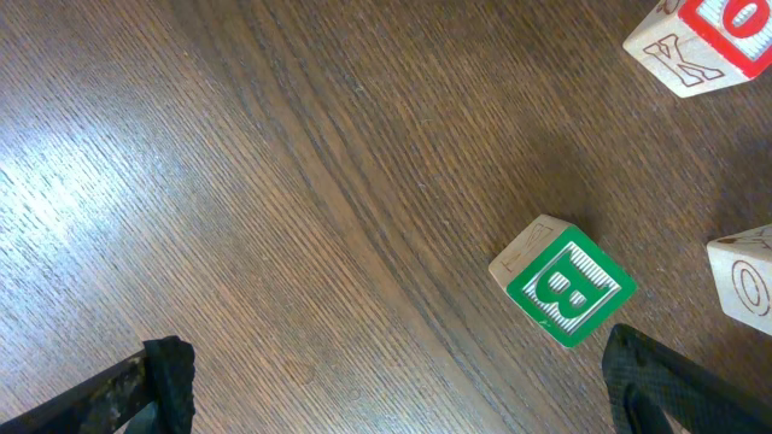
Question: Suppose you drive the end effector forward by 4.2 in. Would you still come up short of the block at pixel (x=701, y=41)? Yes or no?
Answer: no

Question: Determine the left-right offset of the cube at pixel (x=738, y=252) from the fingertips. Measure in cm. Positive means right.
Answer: +11.9

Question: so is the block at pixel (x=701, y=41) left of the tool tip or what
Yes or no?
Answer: no

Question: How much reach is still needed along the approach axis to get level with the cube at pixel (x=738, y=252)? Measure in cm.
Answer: 4.2

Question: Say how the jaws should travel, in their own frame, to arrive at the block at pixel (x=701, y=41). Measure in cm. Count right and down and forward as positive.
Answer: +9.1, -6.9, +5.2

